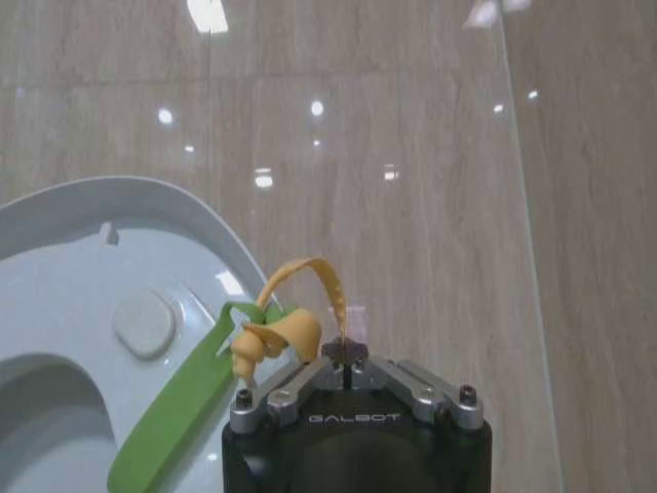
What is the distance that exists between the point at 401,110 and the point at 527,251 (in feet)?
1.044

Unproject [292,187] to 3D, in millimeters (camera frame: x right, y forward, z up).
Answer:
(-75, 640, 89)

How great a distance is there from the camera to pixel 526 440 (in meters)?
0.587

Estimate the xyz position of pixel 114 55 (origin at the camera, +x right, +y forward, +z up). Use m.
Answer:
(-0.447, 0.676, 0.298)

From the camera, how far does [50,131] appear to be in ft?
2.130

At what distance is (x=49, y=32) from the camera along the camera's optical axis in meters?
0.683

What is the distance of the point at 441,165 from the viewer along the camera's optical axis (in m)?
0.652

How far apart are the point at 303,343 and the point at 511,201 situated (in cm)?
61.0

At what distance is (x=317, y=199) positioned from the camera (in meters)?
0.637

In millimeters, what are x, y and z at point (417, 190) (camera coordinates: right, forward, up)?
(168, 645, 86)

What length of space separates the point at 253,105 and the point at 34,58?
460mm

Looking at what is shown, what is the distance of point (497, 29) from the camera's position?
0.699 m

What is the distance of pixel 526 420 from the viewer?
0.590 meters

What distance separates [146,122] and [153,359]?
0.493 meters

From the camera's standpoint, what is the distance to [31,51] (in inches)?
26.61

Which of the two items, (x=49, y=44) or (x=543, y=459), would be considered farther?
(x=49, y=44)

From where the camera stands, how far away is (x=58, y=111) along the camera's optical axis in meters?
0.656

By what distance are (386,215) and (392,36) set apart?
0.290 metres

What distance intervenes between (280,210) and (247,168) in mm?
89

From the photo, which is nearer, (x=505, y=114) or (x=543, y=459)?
(x=543, y=459)
